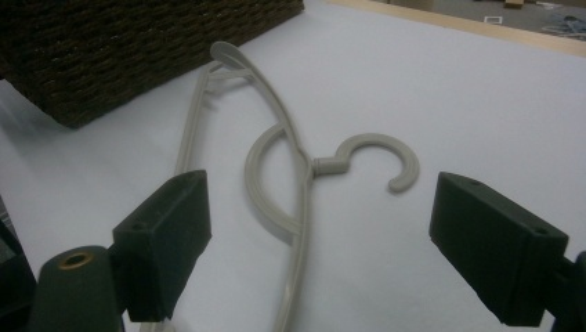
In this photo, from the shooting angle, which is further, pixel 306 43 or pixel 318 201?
pixel 306 43

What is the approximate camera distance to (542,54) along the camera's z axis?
1.083ft

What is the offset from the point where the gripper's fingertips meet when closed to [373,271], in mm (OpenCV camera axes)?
(40, 58, 69)

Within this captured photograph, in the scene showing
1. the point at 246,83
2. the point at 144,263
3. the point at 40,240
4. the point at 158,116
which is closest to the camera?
the point at 144,263

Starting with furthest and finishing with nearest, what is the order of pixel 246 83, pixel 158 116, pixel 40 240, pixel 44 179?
1. pixel 246 83
2. pixel 158 116
3. pixel 44 179
4. pixel 40 240

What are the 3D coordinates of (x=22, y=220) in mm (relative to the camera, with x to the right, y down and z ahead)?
(-208, 42, 231)

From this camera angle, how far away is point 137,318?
0.226ft

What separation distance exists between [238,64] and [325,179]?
20.5cm

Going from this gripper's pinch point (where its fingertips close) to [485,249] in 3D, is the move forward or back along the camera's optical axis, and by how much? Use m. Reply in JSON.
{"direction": "back", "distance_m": 0.036}

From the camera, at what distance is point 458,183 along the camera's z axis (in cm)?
8.8

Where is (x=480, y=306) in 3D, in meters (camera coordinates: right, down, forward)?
(0.103, 0.077, 0.163)

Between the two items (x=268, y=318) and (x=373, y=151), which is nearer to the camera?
(x=268, y=318)

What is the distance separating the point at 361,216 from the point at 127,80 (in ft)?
0.92

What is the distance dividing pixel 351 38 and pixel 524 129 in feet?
0.76

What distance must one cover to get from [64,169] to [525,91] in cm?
43.6

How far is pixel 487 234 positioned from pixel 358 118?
0.708ft

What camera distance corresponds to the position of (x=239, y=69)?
35.4cm

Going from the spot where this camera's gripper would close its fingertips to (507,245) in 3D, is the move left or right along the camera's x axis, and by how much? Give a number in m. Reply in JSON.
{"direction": "right", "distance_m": 0.042}

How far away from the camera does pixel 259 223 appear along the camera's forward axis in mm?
212

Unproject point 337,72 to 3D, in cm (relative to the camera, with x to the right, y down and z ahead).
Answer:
(5.1, -10.6, 34.1)

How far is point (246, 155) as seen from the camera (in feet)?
0.85

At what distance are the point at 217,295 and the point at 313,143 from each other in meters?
0.14

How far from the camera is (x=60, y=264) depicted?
6.1cm

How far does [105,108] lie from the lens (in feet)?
1.03

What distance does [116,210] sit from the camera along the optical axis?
0.23 m

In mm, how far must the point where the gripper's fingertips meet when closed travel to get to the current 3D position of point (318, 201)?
111
